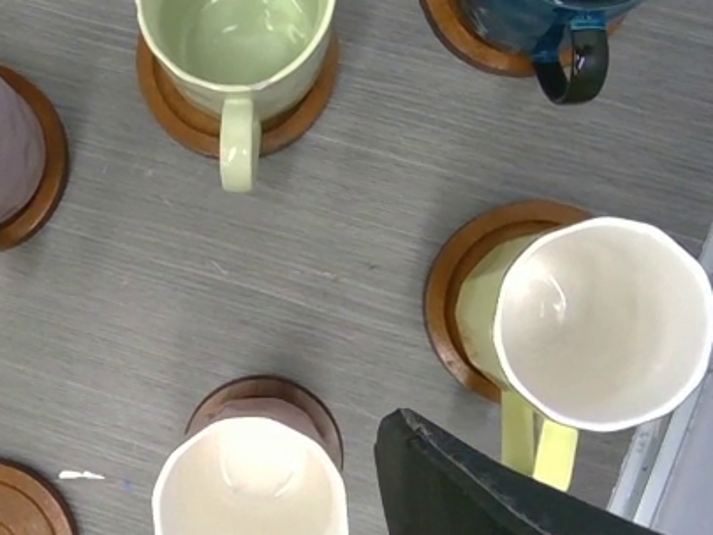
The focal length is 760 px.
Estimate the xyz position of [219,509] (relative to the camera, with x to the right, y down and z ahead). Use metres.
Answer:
(-0.060, 0.107, 0.324)

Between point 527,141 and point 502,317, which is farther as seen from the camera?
point 527,141

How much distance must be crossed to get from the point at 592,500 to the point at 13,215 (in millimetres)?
356

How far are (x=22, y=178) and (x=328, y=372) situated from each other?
0.643ft

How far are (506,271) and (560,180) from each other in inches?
5.56

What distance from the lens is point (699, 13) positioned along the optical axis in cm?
44.9

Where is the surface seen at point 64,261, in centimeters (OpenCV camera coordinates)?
(-16.7, -0.5, 41.8)

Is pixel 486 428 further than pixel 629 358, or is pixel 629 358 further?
pixel 486 428

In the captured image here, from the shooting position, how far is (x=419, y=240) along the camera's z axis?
1.425 feet

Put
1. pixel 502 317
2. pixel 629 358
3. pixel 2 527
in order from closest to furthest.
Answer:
pixel 502 317, pixel 629 358, pixel 2 527

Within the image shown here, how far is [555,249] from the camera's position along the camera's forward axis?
32.2 centimetres

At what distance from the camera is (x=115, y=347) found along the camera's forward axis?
1.376 feet

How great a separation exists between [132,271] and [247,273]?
0.07 meters

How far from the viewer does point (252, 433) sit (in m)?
0.32

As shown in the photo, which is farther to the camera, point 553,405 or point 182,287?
point 182,287

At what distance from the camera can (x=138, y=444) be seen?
419 millimetres

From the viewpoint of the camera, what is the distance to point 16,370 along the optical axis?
0.41m

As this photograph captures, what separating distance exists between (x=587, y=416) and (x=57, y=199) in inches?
11.45

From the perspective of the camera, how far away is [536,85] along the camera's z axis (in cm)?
44.2

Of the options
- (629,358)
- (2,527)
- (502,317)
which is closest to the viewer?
(502,317)

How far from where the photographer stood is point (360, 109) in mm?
434

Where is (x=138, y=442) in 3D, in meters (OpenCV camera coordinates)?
(-0.125, 0.101, 0.419)

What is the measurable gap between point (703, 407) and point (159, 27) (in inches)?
13.55
